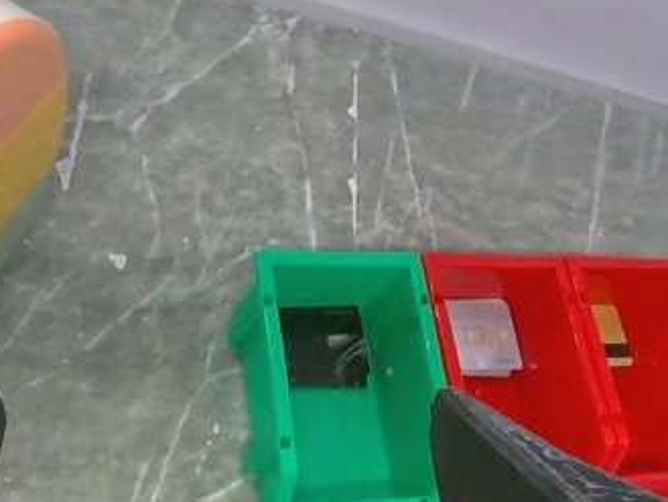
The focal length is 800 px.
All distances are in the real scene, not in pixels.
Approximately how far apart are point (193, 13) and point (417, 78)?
207mm

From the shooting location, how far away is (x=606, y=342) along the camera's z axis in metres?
0.683

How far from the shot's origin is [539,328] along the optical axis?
24.13 inches

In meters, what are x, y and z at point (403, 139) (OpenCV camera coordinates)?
(0.058, -0.095, 0.700)

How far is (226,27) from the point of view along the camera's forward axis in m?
0.677

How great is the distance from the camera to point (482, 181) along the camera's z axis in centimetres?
71.5

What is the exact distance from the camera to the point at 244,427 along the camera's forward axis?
0.533 meters

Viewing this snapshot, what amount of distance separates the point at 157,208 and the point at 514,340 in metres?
0.291

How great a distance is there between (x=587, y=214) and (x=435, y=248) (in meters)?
0.172

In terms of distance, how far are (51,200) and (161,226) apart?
0.262ft

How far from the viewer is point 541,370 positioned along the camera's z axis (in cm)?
60.8

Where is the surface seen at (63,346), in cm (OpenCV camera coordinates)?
(-17.8, 6.3, 50.7)

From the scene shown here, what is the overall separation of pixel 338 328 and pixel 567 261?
17.4cm

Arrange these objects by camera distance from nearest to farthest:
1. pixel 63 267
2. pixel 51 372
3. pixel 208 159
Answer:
1. pixel 51 372
2. pixel 63 267
3. pixel 208 159

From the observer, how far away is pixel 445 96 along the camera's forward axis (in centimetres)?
74.3

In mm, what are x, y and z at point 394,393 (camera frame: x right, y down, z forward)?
(42, 100, 558)

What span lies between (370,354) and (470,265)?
9.6 cm

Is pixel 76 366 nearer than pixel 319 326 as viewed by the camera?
Yes

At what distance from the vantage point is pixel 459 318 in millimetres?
617

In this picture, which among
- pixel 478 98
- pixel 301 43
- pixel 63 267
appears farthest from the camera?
pixel 478 98

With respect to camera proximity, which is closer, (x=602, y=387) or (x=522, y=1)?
(x=602, y=387)

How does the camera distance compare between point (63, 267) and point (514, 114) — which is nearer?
point (63, 267)

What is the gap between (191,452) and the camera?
1.677ft
